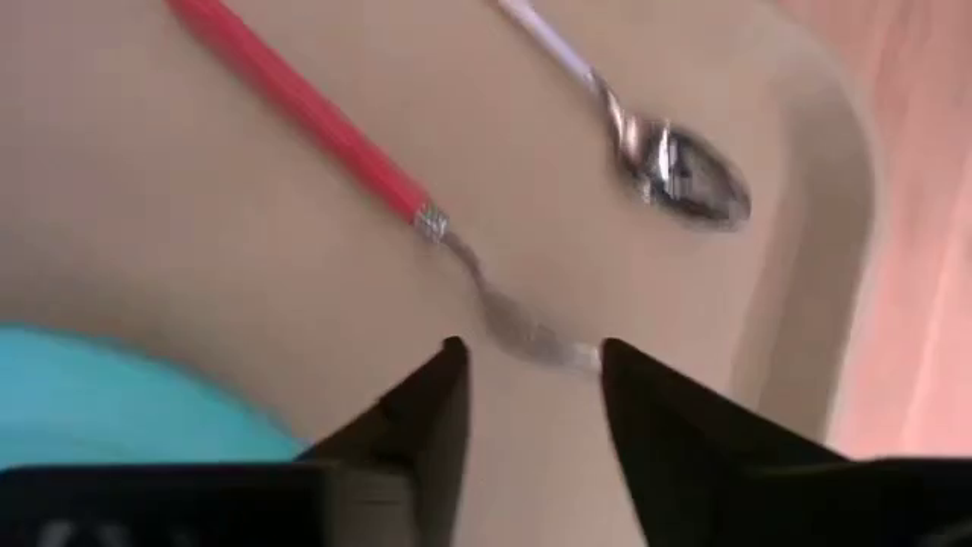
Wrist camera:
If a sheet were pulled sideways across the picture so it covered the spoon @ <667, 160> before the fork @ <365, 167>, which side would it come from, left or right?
Right
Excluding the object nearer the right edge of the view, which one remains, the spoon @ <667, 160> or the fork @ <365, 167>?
The fork
